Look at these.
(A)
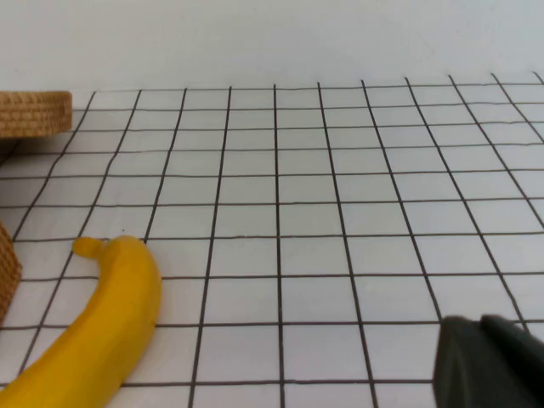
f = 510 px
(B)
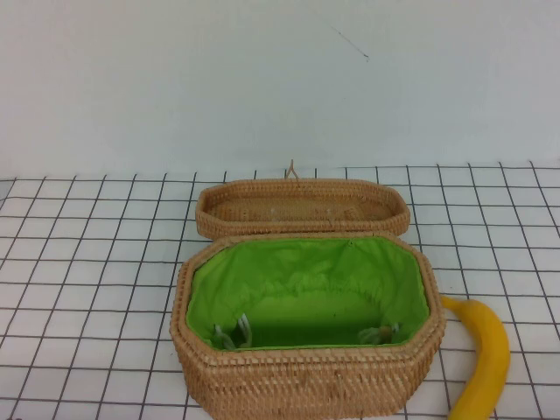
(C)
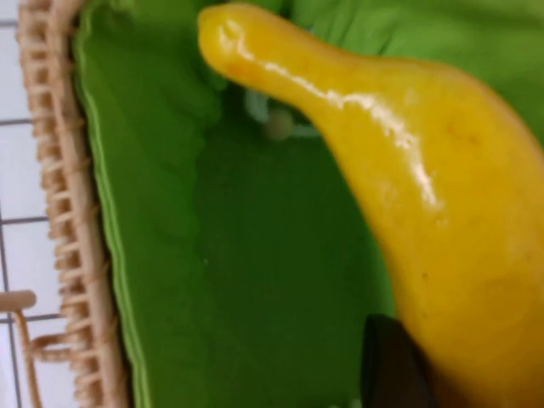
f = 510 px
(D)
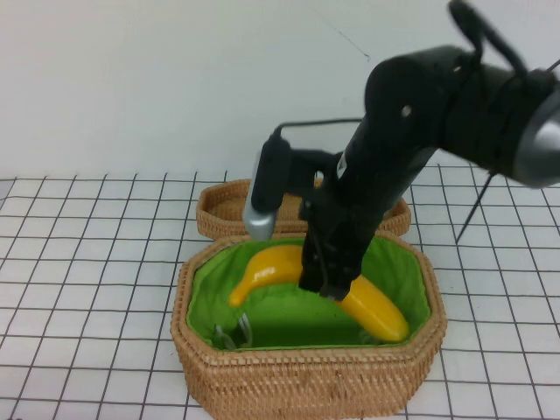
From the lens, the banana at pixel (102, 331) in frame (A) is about 28 cm away.
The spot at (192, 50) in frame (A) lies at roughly 57 cm from the camera.
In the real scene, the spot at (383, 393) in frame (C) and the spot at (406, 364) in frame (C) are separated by 1 cm, point to point.
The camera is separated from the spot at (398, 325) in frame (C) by 11 cm.
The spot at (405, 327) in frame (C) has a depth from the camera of 11 cm.
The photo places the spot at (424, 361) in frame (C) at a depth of 11 cm.
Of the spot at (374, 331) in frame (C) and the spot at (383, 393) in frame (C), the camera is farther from the spot at (374, 331) in frame (C).
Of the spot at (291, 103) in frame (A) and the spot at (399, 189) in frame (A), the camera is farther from the spot at (291, 103) in frame (A).
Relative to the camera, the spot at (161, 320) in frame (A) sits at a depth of 33 cm.
